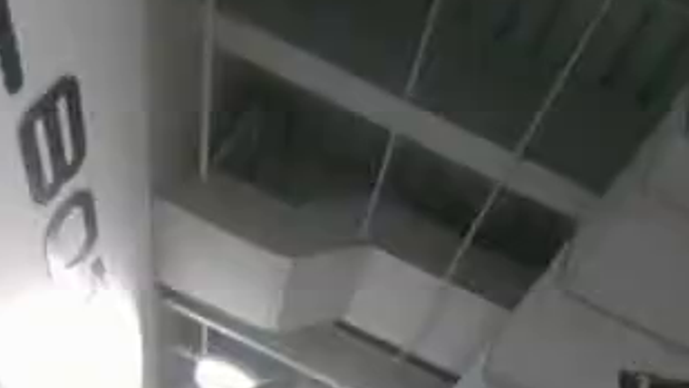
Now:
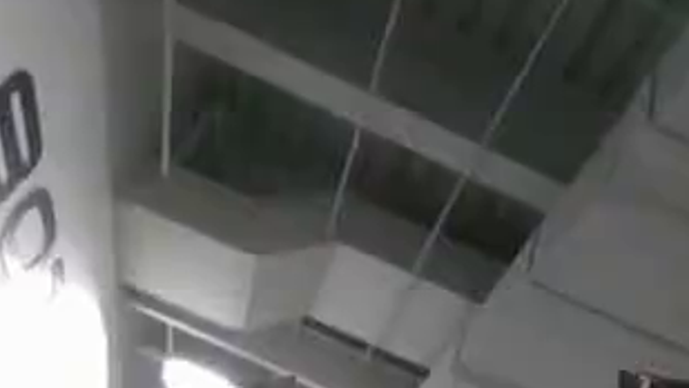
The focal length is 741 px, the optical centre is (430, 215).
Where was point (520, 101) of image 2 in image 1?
[556, 110]
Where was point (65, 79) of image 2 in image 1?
[110, 81]
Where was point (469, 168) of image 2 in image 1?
[503, 176]
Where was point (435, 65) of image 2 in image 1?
[471, 73]
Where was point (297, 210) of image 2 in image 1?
[332, 214]
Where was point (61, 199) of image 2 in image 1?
[102, 199]
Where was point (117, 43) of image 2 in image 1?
[159, 49]
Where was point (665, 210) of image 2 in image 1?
out of view
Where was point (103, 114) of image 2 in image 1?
[145, 118]
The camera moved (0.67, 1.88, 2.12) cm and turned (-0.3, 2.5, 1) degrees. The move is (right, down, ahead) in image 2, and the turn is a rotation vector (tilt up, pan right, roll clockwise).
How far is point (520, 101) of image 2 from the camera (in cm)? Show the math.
In image 1: (556, 110)
Lens distortion: small
Without the rotation = (556, 110) rotated by (0.3, -2.5, -1) degrees = (521, 105)
Shift in y = 105 − 101 = 4 px, too small to triangulate
Depth ≈ 430.9 cm
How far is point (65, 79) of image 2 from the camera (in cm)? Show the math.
In image 1: (110, 81)
Lens distortion: small
Without the rotation = (110, 81) rotated by (0.3, -2.5, -1) degrees = (68, 80)
Shift in x = 68 − 65 = 3 px, too small to triangulate
Depth ≈ 380.5 cm
